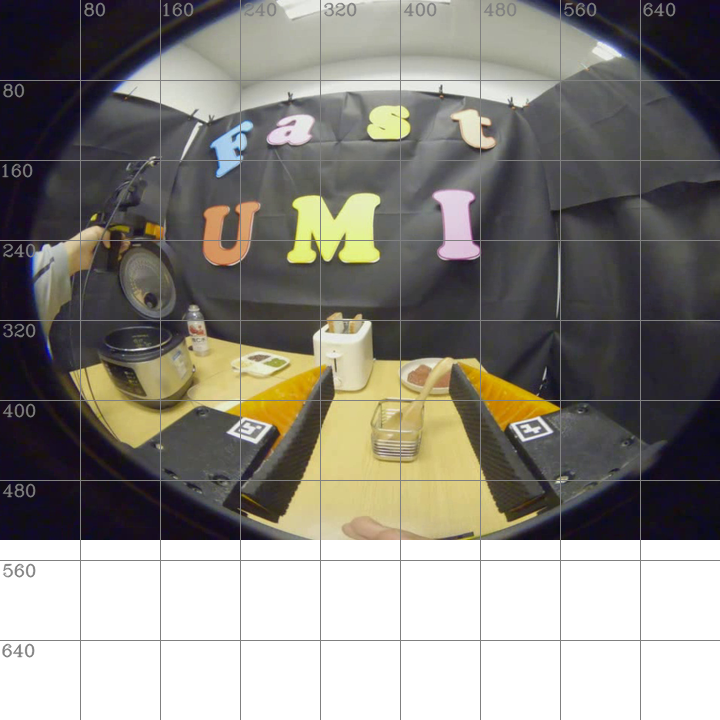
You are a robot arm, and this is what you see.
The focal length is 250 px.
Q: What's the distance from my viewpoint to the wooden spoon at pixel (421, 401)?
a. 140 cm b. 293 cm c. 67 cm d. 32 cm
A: d
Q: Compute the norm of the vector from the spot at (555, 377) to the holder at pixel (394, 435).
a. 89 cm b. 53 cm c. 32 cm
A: a
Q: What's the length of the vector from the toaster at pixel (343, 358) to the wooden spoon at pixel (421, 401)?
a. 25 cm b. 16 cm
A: a
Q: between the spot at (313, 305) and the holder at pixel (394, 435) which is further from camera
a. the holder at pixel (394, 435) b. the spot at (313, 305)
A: b
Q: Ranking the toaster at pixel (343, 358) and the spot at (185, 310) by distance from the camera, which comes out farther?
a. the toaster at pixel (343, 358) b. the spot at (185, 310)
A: b
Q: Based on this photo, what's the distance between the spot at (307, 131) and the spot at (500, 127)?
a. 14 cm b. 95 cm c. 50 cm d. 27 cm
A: b
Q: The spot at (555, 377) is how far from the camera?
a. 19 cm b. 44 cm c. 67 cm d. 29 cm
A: c
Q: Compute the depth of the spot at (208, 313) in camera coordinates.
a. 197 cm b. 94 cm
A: b
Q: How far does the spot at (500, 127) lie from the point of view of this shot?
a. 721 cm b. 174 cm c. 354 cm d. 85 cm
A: d
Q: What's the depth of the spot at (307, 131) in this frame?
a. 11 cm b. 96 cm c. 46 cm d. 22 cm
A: b
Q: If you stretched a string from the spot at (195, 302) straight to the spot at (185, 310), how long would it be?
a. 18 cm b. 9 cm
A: b
